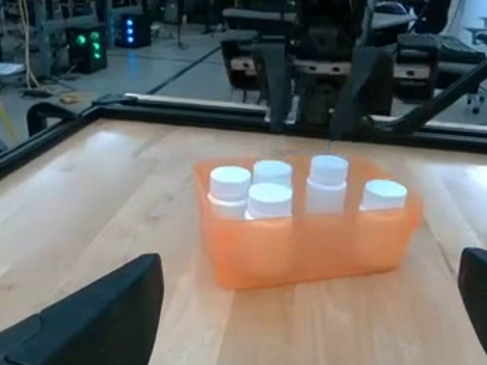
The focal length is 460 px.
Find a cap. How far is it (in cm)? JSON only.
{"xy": [270, 204], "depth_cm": 39.4}
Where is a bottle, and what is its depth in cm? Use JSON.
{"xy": [229, 178], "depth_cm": 38.8}
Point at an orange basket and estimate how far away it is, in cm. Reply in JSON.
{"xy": [277, 251], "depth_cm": 35.7}
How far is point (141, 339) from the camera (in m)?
0.09
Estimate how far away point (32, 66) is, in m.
4.00
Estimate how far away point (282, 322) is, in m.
0.34
